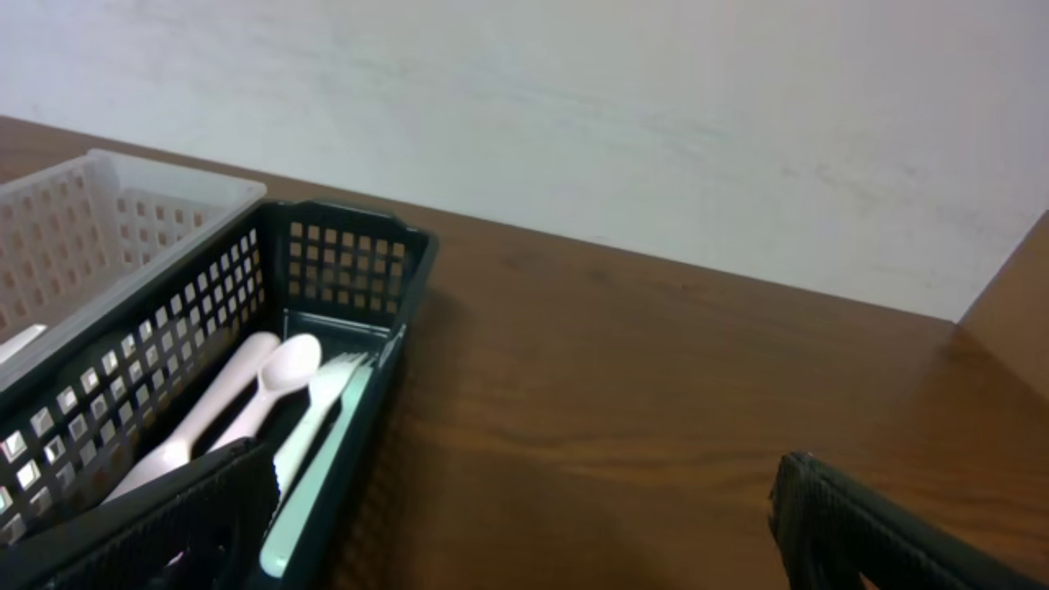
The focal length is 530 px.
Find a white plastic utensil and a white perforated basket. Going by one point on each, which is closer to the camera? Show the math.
White plastic utensil: pixel (289, 369), depth ≈ 31.7 cm
White perforated basket: pixel (107, 212), depth ≈ 35.9 cm
Comparison: 31.7 < 35.9
Closer: white plastic utensil
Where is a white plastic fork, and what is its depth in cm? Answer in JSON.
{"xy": [330, 382], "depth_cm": 31.3}
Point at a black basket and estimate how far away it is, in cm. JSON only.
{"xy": [312, 267], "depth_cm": 37.3}
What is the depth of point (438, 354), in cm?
39.0
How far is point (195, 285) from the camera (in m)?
0.285
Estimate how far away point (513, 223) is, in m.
0.615
